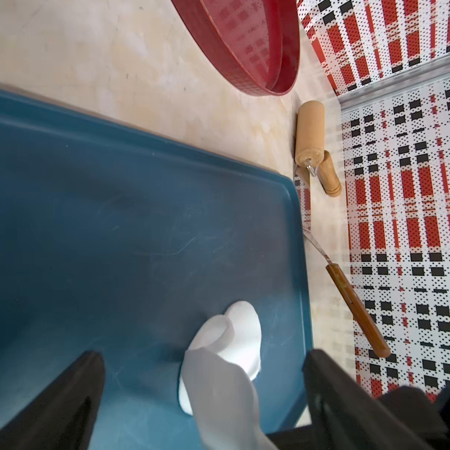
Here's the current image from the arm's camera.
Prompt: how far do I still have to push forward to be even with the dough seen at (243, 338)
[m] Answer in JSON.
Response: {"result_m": 0.093}

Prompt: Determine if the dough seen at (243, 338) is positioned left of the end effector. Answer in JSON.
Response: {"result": false}

